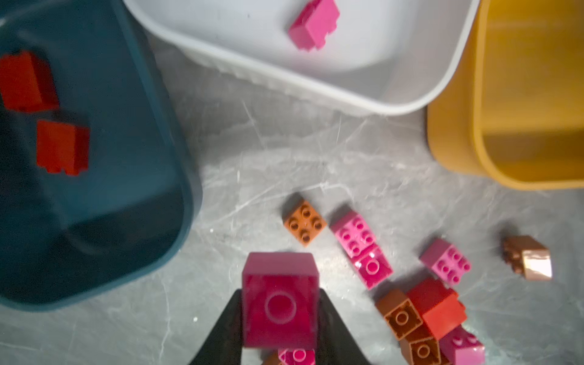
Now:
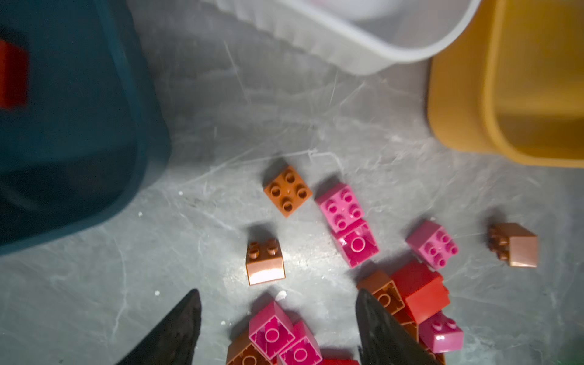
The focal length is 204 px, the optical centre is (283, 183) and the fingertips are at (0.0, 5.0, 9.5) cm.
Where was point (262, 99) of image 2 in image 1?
[276, 144]
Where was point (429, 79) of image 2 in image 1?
[427, 111]
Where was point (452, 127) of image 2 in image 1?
[451, 155]
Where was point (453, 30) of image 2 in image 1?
[437, 86]
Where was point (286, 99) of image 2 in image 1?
[297, 141]
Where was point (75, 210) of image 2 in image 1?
[128, 252]
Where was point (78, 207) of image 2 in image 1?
[130, 250]
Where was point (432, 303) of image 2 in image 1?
[449, 319]
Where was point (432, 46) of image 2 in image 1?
[418, 100]
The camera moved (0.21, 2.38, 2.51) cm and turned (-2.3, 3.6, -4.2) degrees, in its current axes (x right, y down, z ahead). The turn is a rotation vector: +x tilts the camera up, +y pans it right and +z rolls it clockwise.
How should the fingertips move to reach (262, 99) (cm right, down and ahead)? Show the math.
Match in image 1: (276, 144)
Lens distortion: small
Corrected for the turn = (276, 144) rotated by (2.3, -3.6, 4.2) degrees = (266, 134)
Shift in y = 134 - 99 = 35 px
Pixels from centre = 134 - 183 = -49 px
Depth = (focal length * move down - pixels from centre * move ahead) / shift = (204 * 2.38 - (-49) * 2.51) / 35 = (485.52 - (-122.99)) / 35 = 608.51 / 35 = 17.4 cm
Right of the camera: about -1.8 cm
Down from the camera: about -6.7 cm
From the fingertips = (right, down, depth) - fingertips = (-1.8, -6.7, 17.4) - (0.0, 5.0, 9.5) = (-1.8, -11.7, 7.9) cm
Would closing now pinch that exact spot? no
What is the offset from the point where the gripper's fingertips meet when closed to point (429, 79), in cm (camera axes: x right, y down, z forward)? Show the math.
Match in image 1: (427, 111)
Lens distortion: small
Corrected for the turn = (427, 111) rotated by (2.3, -3.6, 4.2) degrees = (415, 115)
Shift in y = 115 - 79 = 36 px
Pixels from centre = 115 - 183 = -68 px
Depth = (focal length * move down - pixels from centre * move ahead) / shift = (204 * 2.38 - (-68) * 2.51) / 36 = (485.52 - (-170.68)) / 36 = 656.2 / 36 = 18.2 cm
Right of the camera: about 13.1 cm
Down from the camera: about -8.7 cm
From the fingertips = (right, down, depth) - fingertips = (13.1, -8.7, 18.2) - (0.0, 5.0, 9.5) = (13.1, -13.7, 8.7) cm
Would closing now pinch that exact spot? no
